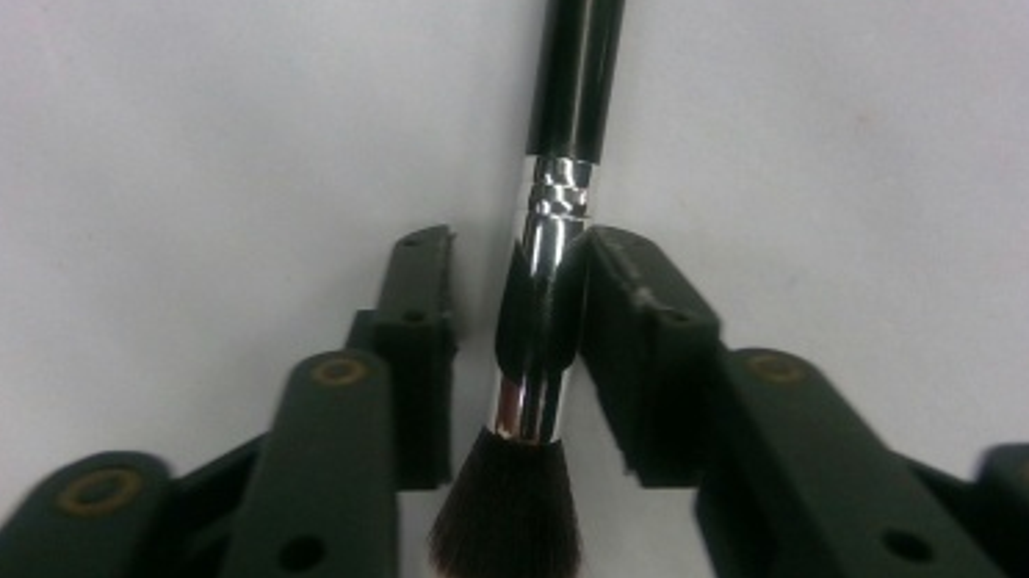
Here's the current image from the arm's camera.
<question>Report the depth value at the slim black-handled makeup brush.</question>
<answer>Looks like 0.087 meters.</answer>
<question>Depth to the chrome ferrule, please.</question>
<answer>Depth: 0.085 meters.</answer>
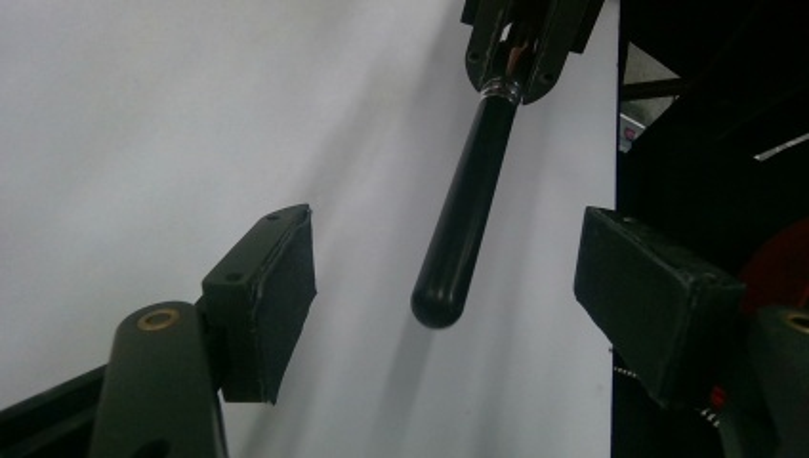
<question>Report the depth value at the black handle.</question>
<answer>Looks like 0.090 meters.</answer>
